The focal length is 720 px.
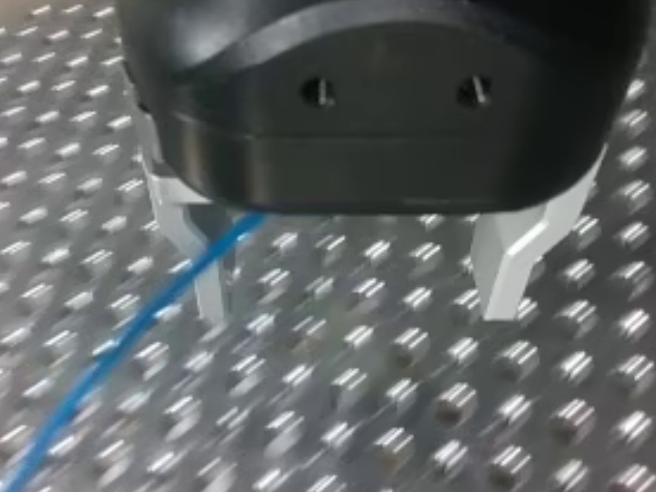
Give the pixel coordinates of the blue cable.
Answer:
(110, 364)

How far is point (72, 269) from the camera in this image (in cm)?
22.0

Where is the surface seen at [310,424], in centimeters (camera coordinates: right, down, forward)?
(-0.5, 4.6, 18.5)

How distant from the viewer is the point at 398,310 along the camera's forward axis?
0.202 meters

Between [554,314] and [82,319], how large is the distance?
134 millimetres

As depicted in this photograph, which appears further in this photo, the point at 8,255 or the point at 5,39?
the point at 5,39

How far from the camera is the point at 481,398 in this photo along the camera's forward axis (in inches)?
7.30

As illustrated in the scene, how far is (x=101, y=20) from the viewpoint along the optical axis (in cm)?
28.9

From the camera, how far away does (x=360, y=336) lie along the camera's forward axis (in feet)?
0.651

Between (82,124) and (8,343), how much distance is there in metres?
0.089

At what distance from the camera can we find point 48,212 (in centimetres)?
23.4

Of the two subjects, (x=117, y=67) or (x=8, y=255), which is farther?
(x=117, y=67)

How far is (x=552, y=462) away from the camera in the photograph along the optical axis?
0.573ft

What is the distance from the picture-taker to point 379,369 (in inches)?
7.56

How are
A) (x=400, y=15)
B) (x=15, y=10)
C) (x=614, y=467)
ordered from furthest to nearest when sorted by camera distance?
(x=15, y=10) → (x=614, y=467) → (x=400, y=15)

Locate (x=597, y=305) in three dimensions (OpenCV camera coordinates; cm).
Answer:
(7.3, 1.6, 19.8)

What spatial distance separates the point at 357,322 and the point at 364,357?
0.037 feet
